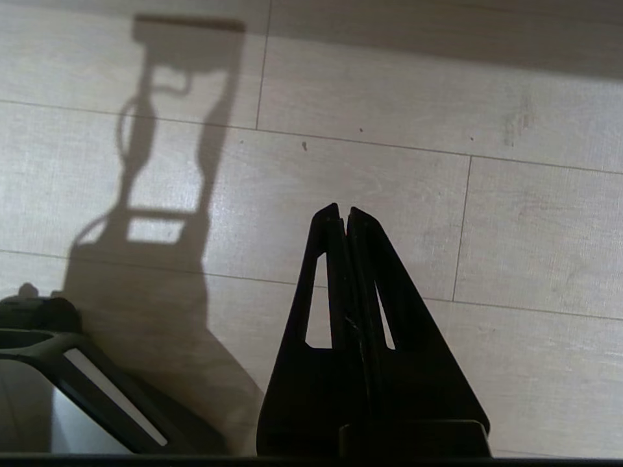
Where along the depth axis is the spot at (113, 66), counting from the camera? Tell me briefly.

55.5 cm from the camera.

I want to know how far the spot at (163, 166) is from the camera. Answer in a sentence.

It's roughly 56.1 cm from the lens.

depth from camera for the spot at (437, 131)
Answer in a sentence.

The spot at (437, 131) sits about 56.6 cm away.

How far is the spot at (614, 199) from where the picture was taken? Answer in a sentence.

The camera is 57.4 cm from the spot at (614, 199).

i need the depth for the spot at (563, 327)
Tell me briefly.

Depth: 57.9 cm.

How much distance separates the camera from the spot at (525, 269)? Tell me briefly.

Depth: 57.5 cm.

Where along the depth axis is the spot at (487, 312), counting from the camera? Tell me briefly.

Close to 57.5 cm.

